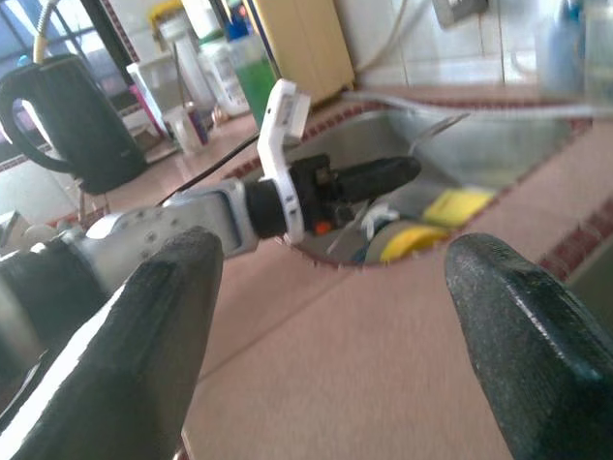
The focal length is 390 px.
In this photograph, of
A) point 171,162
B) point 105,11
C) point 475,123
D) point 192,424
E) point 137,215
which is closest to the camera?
point 192,424

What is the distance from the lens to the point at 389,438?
188 millimetres

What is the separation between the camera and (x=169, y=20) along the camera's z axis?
103.8 cm

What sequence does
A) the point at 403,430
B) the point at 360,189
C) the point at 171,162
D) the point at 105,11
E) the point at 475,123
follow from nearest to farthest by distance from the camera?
the point at 403,430
the point at 360,189
the point at 475,123
the point at 171,162
the point at 105,11

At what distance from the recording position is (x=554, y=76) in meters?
0.424

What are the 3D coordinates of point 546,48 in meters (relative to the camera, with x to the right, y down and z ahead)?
(0.261, -0.197, 0.417)

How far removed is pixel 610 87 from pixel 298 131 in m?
0.281

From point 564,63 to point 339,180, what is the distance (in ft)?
0.987

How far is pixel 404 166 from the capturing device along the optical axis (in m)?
0.323

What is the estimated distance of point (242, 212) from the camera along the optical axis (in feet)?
1.001

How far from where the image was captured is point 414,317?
0.801 feet

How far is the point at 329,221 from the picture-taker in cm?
31.0

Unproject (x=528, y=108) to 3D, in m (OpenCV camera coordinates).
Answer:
(0.255, -0.139, 0.442)

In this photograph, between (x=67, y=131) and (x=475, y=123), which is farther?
(x=67, y=131)

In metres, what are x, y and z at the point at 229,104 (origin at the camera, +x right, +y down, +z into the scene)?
(-0.191, -0.313, 0.956)

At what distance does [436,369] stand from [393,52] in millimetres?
621

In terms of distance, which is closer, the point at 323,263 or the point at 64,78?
the point at 323,263

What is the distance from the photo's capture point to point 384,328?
0.245 m

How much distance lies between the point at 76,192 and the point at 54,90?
0.212 metres

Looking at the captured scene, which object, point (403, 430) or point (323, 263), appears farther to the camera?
point (323, 263)

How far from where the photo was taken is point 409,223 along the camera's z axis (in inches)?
17.73

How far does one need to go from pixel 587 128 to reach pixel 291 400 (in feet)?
1.185

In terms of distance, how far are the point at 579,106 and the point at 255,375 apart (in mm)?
402
